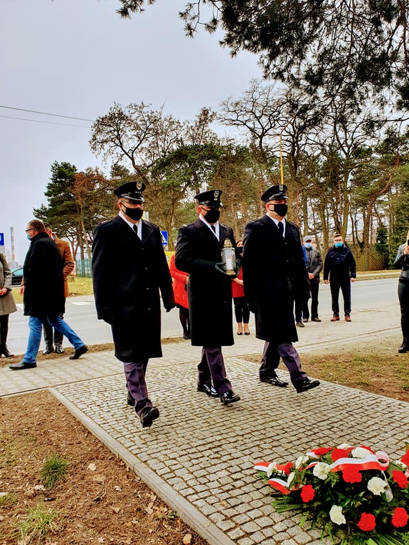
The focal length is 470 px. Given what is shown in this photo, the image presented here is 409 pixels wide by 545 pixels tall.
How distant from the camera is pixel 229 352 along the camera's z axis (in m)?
7.48

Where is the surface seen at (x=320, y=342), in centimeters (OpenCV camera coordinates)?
(205, 124, 827)

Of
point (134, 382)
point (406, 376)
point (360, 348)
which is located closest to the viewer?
point (134, 382)

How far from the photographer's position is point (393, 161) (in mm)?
10953

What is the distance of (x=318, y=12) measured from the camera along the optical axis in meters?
6.07

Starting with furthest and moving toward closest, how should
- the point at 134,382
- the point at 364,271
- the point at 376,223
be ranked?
the point at 376,223, the point at 364,271, the point at 134,382

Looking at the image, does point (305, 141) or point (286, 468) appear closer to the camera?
point (286, 468)

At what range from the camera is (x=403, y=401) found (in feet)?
15.3

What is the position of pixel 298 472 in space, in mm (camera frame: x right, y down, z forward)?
(563, 1196, 2814)

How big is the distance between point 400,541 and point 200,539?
1.04 meters

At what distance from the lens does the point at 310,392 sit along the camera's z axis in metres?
5.10

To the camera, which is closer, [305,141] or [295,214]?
[305,141]

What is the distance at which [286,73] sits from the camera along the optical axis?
646 centimetres

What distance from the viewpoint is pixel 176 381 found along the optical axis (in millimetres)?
5680

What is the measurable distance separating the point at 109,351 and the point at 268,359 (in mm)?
3372

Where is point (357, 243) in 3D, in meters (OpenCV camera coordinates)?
(15.76, -3.02, 48.53)

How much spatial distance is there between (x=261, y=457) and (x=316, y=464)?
0.74m

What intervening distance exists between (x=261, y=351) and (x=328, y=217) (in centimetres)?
3878

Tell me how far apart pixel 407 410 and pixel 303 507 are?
2.12 metres

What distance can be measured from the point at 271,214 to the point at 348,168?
25723 mm

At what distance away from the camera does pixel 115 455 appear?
145 inches

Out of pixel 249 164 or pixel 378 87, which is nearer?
pixel 378 87

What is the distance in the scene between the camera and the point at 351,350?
7.43 metres
